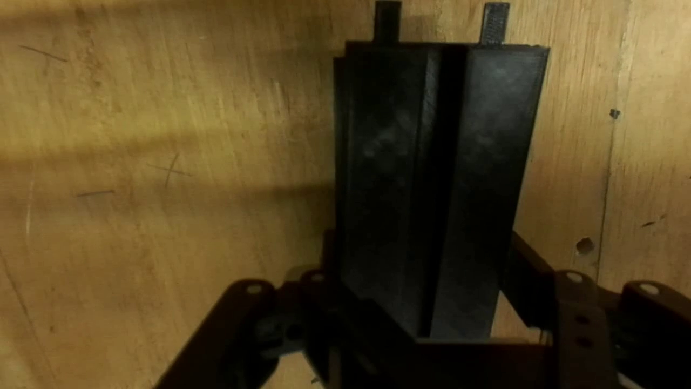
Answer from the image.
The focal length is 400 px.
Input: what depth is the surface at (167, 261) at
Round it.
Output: Roughly 8 in
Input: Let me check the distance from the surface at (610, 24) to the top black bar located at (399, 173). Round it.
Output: Roughly 5 in
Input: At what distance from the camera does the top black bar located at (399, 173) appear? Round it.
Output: Roughly 5 in
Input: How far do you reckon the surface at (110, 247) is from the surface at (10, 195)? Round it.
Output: Roughly 2 in
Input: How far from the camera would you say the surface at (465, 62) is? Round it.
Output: Roughly 5 in
